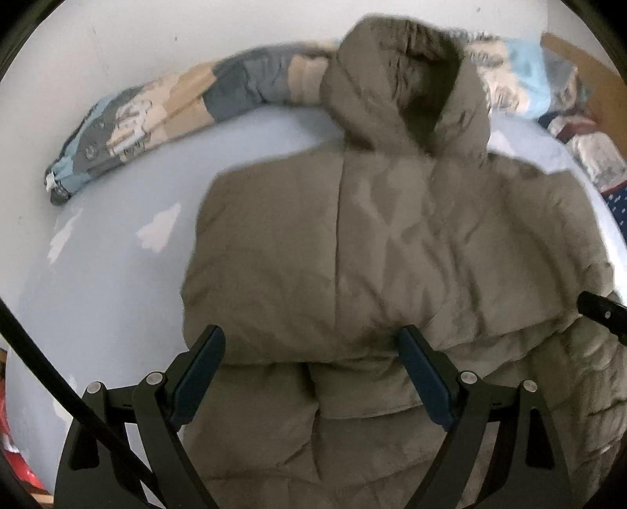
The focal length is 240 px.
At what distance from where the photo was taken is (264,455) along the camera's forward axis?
0.10 metres

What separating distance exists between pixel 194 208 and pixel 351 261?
239mm

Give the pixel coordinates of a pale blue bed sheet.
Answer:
(102, 274)

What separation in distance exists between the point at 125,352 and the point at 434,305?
10.82 inches

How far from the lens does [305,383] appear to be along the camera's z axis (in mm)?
126

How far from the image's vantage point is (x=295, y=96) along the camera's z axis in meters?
0.39

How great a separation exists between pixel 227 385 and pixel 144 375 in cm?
11.4

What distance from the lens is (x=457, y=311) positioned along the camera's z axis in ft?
0.35

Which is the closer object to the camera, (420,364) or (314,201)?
(420,364)

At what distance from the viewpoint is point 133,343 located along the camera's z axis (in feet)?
0.61

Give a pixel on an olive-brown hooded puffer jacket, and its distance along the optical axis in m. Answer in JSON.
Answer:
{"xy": [391, 243], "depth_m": 0.136}

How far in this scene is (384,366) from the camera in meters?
0.12

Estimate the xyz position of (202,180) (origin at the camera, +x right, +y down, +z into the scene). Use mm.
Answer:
(-161, -120, 313)

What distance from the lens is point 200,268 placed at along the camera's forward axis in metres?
0.15

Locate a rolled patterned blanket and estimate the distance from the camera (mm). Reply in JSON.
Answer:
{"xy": [164, 118], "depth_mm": 367}

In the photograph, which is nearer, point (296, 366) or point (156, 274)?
point (296, 366)

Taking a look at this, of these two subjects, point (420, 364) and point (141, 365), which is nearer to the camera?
point (420, 364)

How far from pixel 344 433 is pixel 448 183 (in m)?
0.19

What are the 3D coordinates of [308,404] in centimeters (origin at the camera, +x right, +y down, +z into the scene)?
(-0.2, 8.0, 11.9)

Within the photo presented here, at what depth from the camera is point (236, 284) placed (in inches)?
5.39
